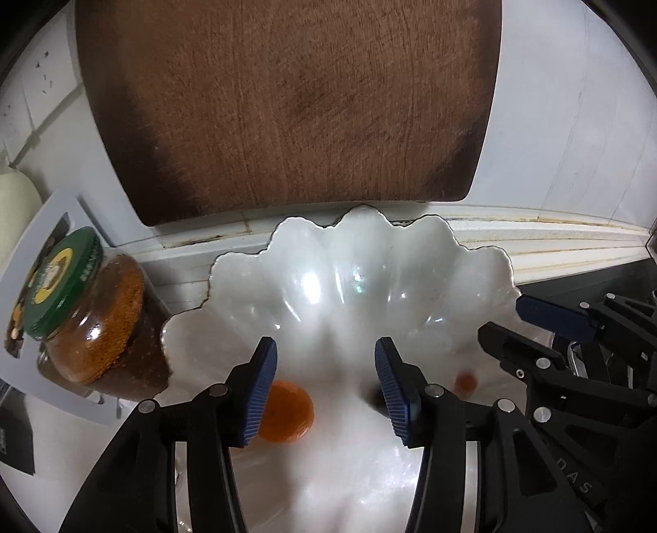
- the surface at (x=136, y=289) distance from the surface at (x=265, y=200): 0.11 m
- Euclidean distance the surface at (x=416, y=171) to the surface at (x=443, y=251): 0.08 m
- direct distance the surface at (x=330, y=263)–the surface at (x=481, y=121): 0.16 m
- depth gap the surface at (x=220, y=206) vs the surface at (x=136, y=289): 0.04 m
- the surface at (x=330, y=263) depth: 0.21 m
- the surface at (x=443, y=251)/the surface at (x=416, y=171) closer to camera: the surface at (x=416, y=171)
- depth reading for the surface at (x=265, y=200): 0.17 m
- estimated depth of the surface at (x=481, y=121): 0.12 m
